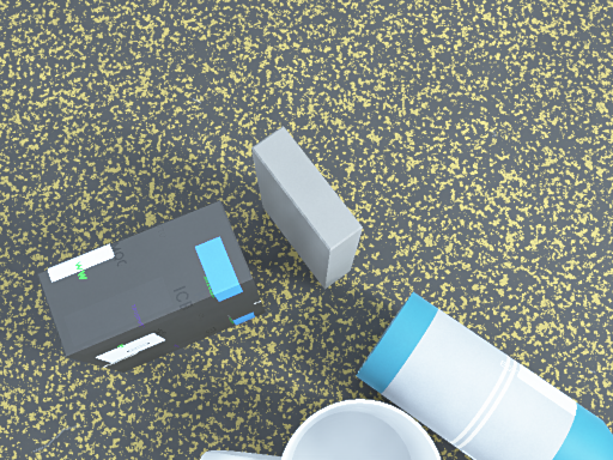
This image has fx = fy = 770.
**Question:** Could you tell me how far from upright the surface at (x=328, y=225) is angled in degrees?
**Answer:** 90

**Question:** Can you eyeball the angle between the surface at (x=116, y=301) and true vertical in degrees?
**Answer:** 90

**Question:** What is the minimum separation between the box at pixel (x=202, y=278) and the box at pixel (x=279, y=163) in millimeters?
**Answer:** 24

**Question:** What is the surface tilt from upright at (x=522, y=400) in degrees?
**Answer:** 73

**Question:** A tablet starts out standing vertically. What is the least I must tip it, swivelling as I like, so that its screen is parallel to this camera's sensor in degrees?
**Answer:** 76

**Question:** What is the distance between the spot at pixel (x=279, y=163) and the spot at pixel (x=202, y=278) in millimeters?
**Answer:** 60

